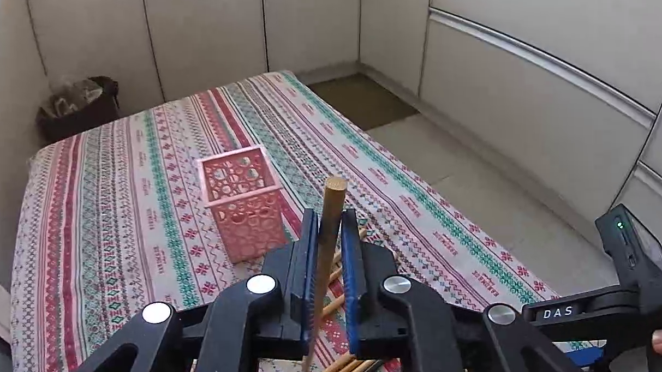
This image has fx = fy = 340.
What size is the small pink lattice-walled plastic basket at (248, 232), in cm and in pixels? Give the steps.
Actual size ≈ 12.2 cm
Opposite edges: (232, 151), (257, 256)
Apparent size = sqrt((257 - 232)^2 + (256 - 151)^2) = 108 px
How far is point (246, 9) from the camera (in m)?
1.08
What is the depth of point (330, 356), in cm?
26.4
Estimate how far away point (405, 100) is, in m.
1.28
